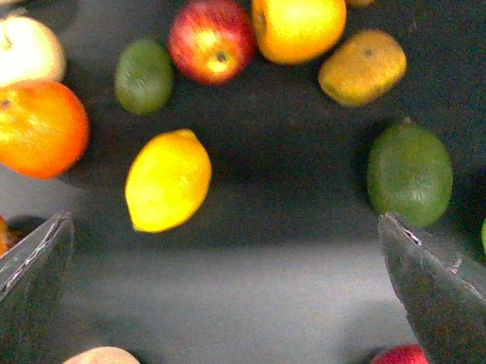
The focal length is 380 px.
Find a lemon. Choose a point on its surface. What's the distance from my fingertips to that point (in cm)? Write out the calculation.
Where the fingertips would meet: at (222, 226), depth ≈ 10.0 cm
Lemon: at (168, 179), depth ≈ 29.9 cm
Ahead = object depth - fingertip depth = 29.9 - 10.0 = 19.9 cm
Right of the fingertips ≈ -2.7 cm
Down from the fingertips ≈ 0.7 cm
Distance = √(ahead² + right² + down²) = √(19.9² + (-2.7)² + 0.7²) = 20.1 cm
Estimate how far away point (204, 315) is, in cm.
31.6
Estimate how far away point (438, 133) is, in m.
0.322
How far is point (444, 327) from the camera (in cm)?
7.8
